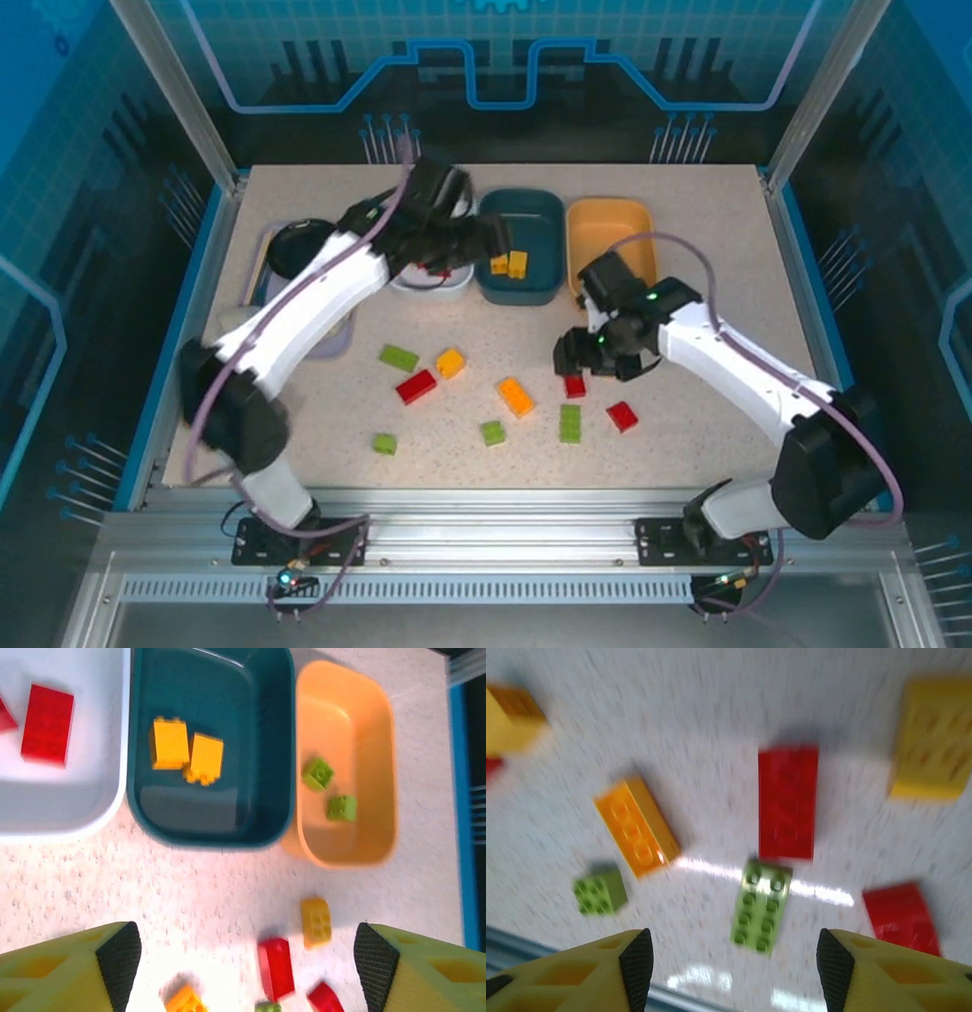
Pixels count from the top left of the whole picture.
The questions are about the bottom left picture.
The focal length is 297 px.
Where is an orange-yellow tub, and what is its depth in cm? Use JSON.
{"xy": [346, 716], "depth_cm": 43.6}
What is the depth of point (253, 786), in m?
0.359
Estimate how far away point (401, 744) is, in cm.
50.2
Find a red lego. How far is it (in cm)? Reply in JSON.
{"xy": [47, 715], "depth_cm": 25.1}
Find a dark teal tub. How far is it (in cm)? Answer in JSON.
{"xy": [228, 694], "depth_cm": 35.3}
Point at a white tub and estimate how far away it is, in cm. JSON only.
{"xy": [76, 811], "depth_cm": 27.4}
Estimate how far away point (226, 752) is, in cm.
34.7
